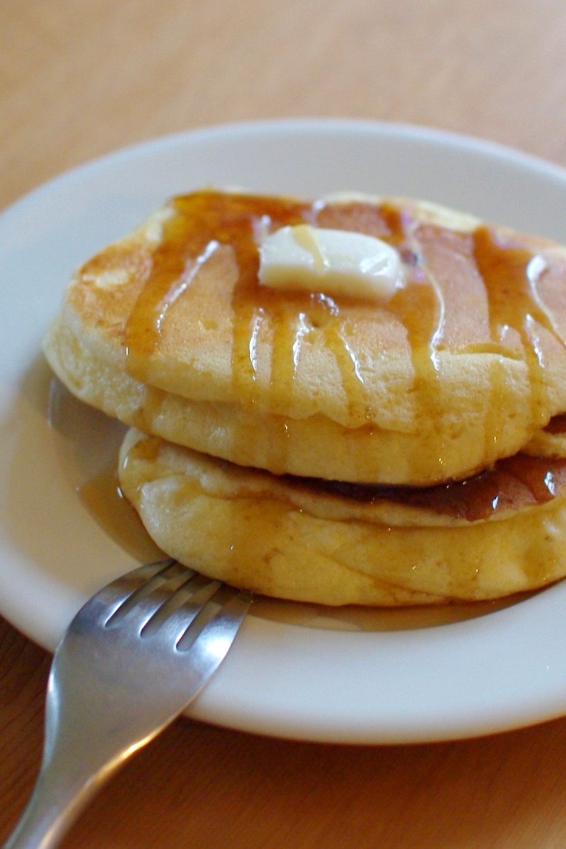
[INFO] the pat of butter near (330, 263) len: 0.027m
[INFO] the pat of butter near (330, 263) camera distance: 0.228m
